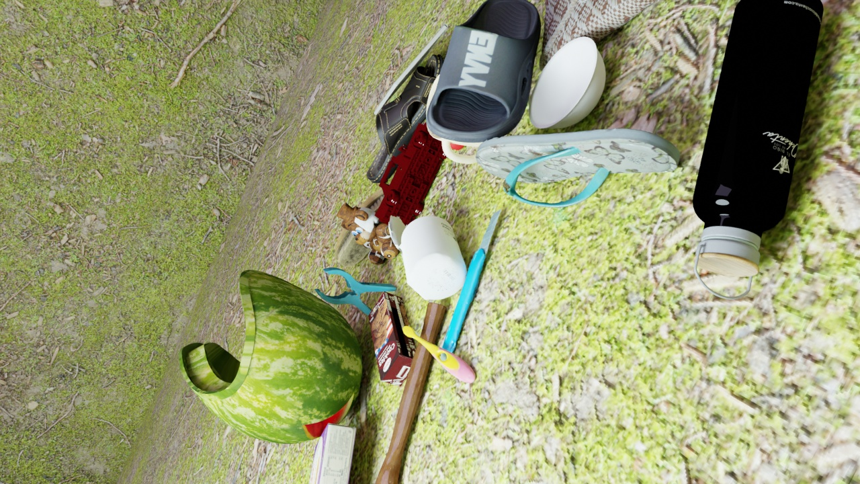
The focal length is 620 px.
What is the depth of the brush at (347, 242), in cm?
110.0
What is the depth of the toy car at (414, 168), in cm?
99.1
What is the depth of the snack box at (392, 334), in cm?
88.5
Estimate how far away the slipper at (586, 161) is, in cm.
63.0
